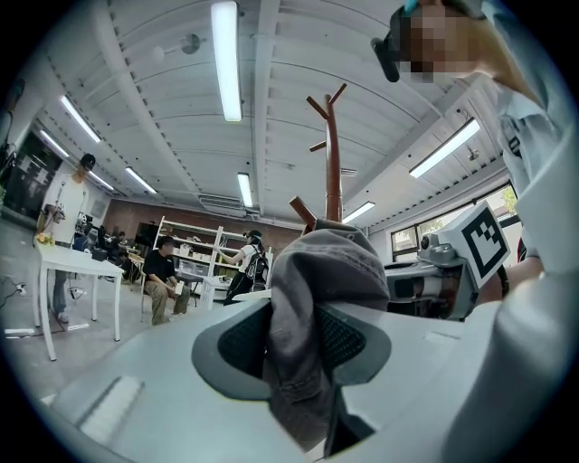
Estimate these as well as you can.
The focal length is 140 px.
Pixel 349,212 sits 362.4 cm from the camera.
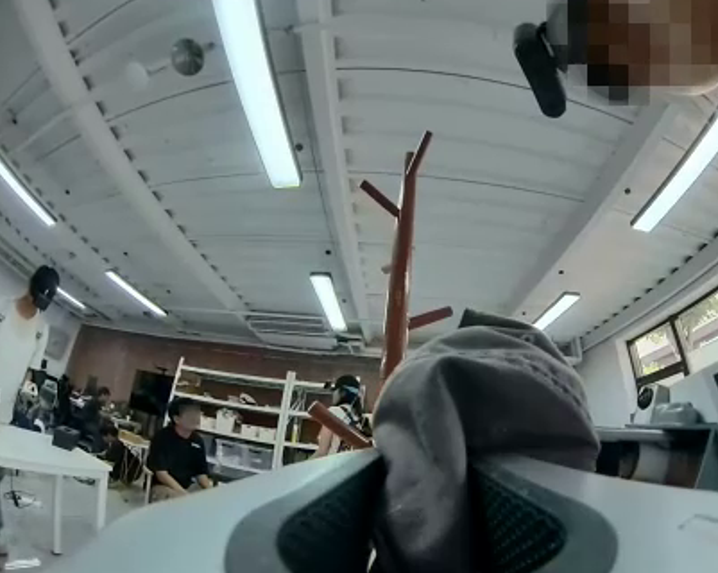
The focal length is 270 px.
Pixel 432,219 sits 222.2 cm from the camera.
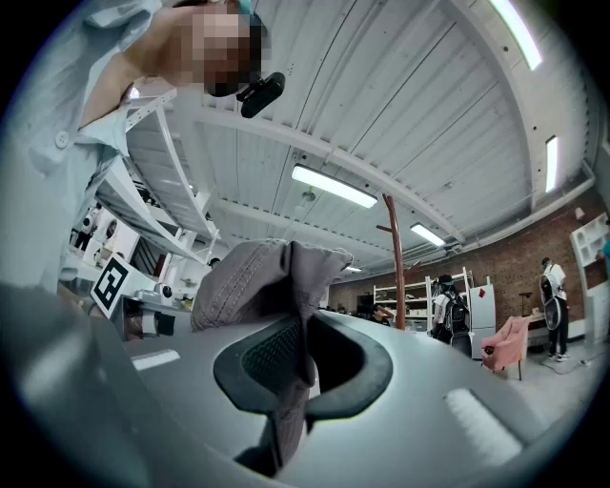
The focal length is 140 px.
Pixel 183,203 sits 120.2 cm from the camera.
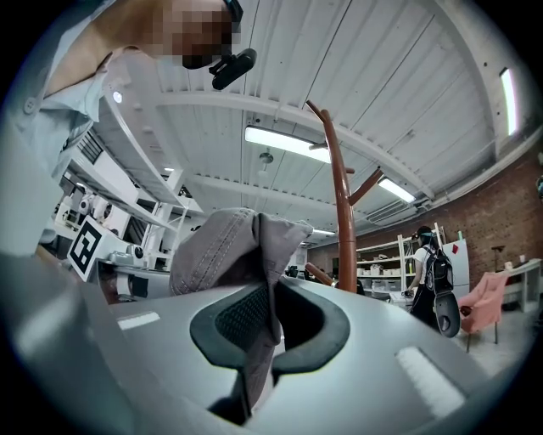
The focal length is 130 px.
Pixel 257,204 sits 382.9 cm from the camera.
